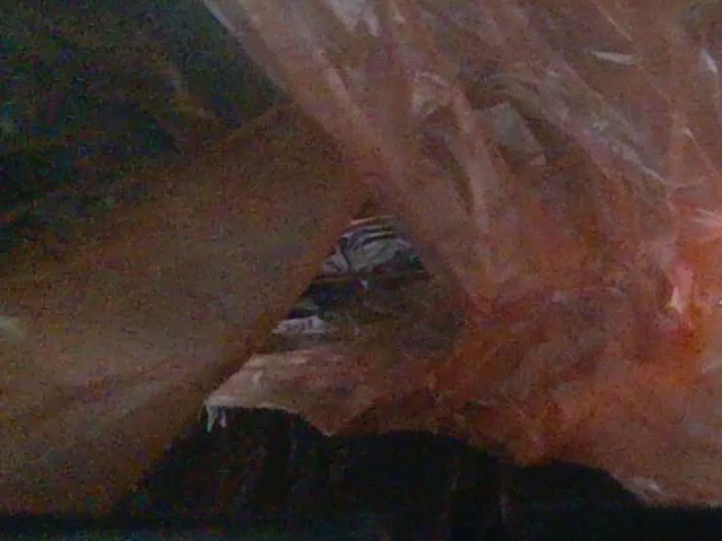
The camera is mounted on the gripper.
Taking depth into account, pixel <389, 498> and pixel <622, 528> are 5 centimeters apart.
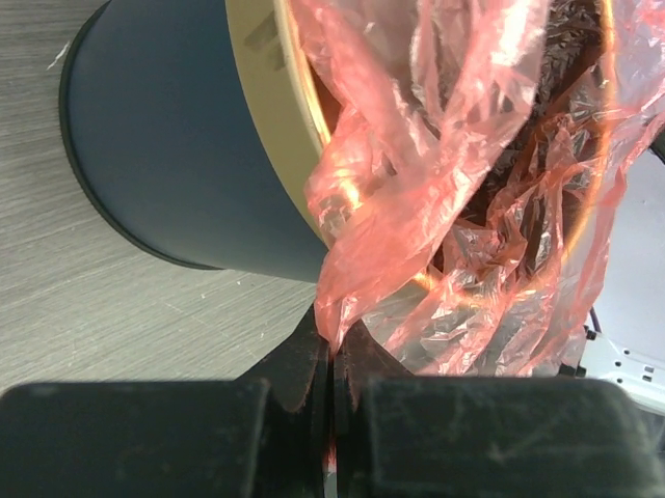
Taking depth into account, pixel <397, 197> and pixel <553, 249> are 12 centimeters apart.
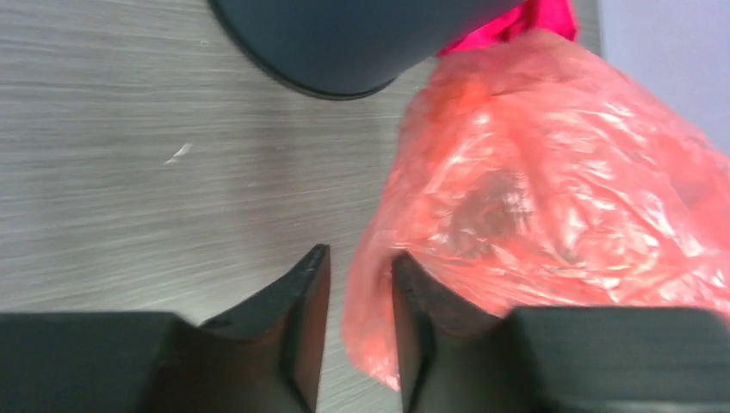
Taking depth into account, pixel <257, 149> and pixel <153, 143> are 8 centimeters apart.
